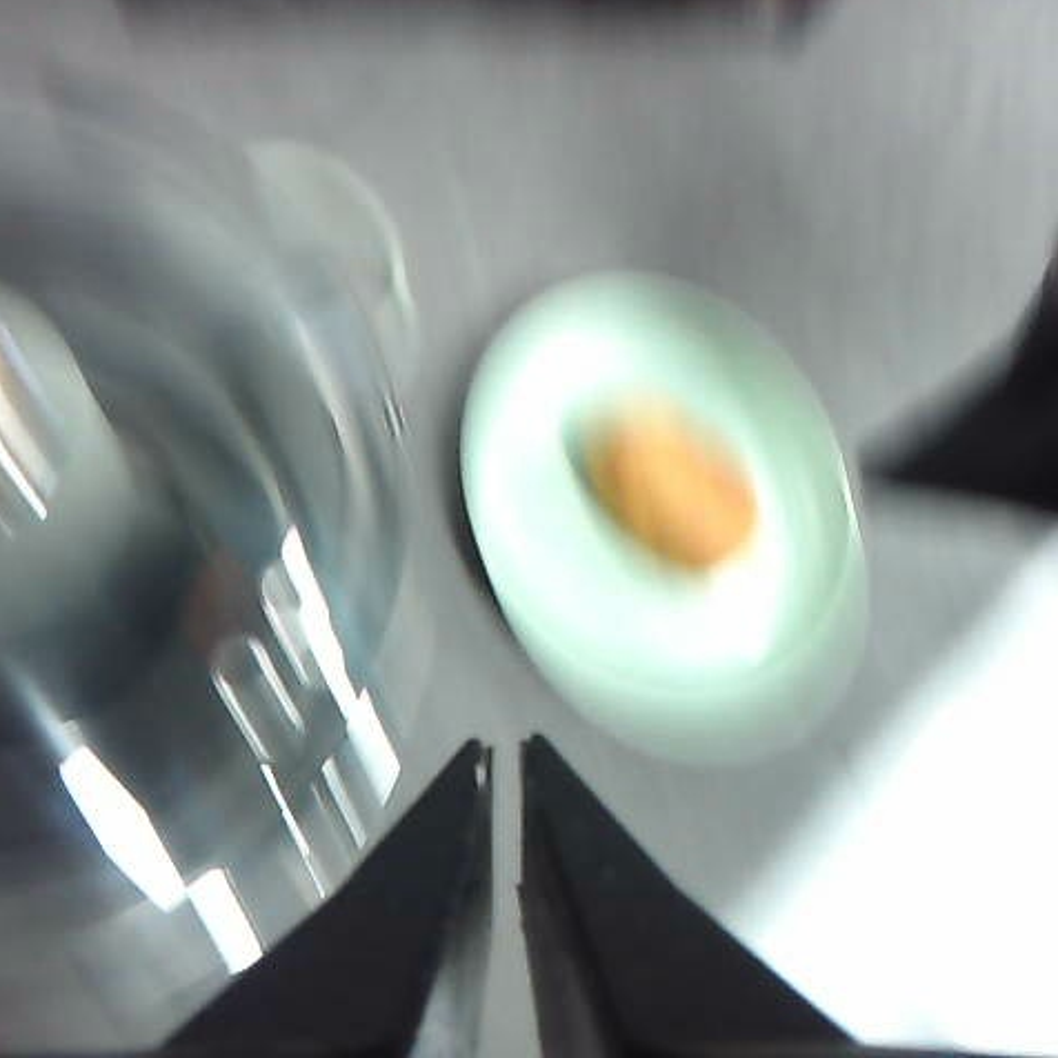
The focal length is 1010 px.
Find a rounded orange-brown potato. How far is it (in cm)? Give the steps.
Pixel: (672, 485)
Edges: (606, 420), (737, 550)
Apparent size = sqrt((737 - 606)**2 + (550 - 420)**2) = 185 px
Actual size ~ 9.1 cm
Depth = focal length * actual size / apparent size = 1010 * 9.1 / 185 = 49.7 cm
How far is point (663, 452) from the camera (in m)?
0.464
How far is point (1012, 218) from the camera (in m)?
0.658
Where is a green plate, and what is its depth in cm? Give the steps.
Pixel: (696, 667)
Edges: (585, 278), (743, 752)
Apparent size = sqrt((743 - 585)**2 + (752 - 278)**2) = 500 px
Actual size ~ 25.4 cm
Depth = focal length * actual size / apparent size = 1010 * 25.4 / 500 = 51.3 cm
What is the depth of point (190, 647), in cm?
37.7
